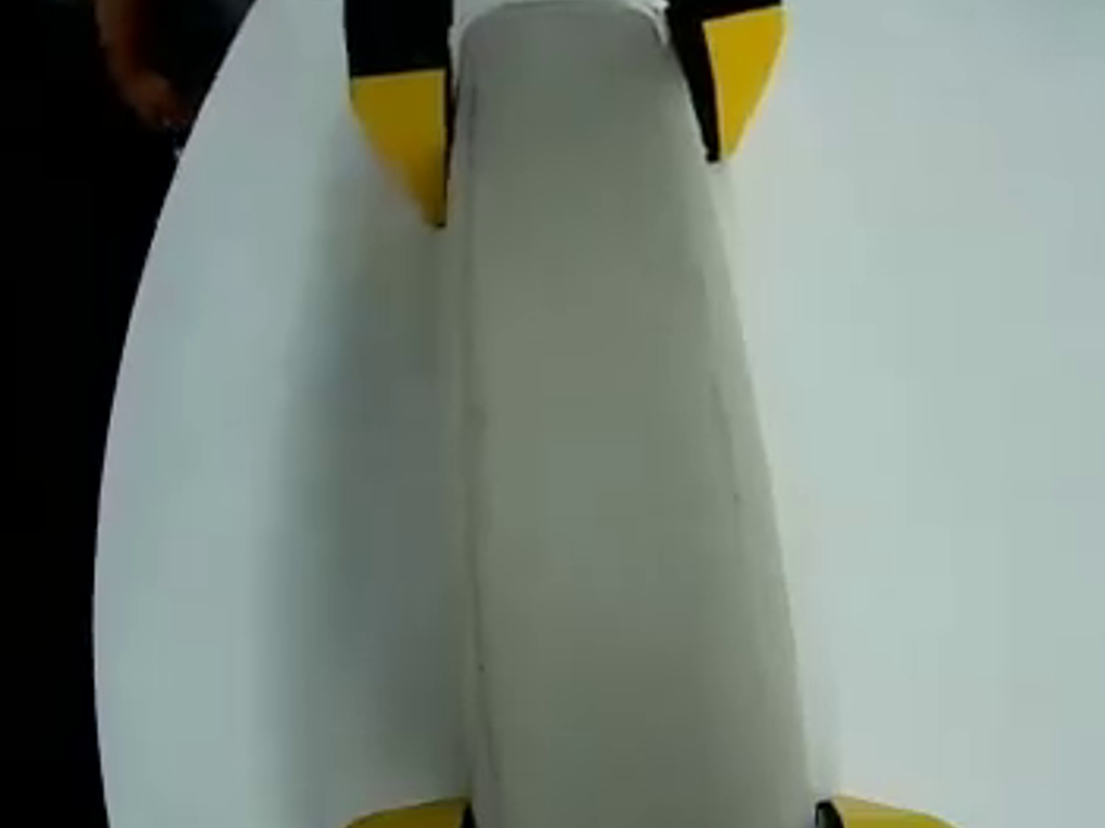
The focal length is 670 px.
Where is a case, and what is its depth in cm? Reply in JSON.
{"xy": [631, 467], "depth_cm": 10.8}
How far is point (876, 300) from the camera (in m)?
0.15
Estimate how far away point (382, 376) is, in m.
0.14
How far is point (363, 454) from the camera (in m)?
0.14
